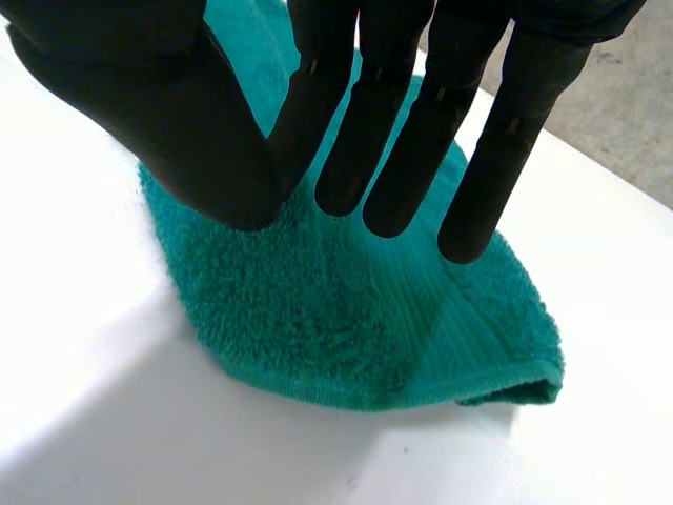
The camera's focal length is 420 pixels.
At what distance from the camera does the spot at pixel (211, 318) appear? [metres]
Approx. 0.128 m.

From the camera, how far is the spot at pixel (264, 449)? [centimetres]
Approx. 12.3 cm.

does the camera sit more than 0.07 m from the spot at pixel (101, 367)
Yes.

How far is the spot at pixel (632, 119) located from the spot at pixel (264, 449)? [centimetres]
Approx. 58.8 cm.

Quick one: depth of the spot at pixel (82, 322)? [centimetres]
Approx. 12.7 cm.

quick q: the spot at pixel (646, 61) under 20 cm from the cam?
No.

